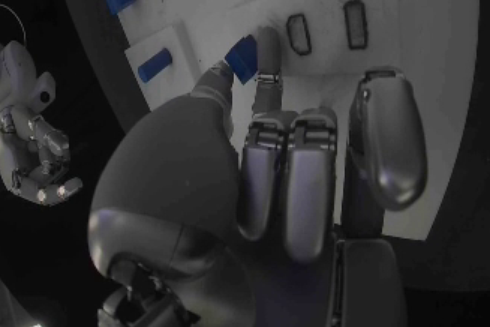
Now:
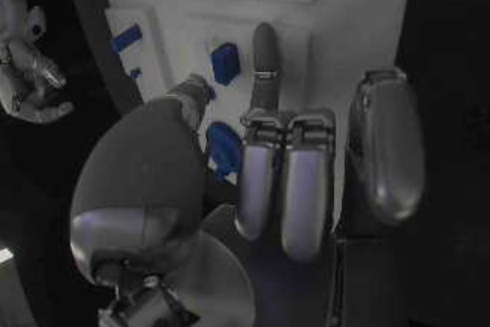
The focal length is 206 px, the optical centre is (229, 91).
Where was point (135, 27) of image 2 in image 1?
[163, 52]
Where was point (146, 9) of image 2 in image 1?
[175, 25]
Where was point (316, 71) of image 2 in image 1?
[403, 11]
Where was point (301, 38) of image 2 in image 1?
out of view
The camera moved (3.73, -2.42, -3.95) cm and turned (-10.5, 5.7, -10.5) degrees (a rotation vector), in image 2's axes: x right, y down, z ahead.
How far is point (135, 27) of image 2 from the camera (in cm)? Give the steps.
In image 1: (163, 52)
Lens distortion: too large to triangulate
Depth by eye ~ 24.2 cm
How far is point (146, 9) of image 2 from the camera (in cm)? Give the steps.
In image 1: (175, 25)
Lens distortion: too large to triangulate
Depth by eye ~ 22.4 cm
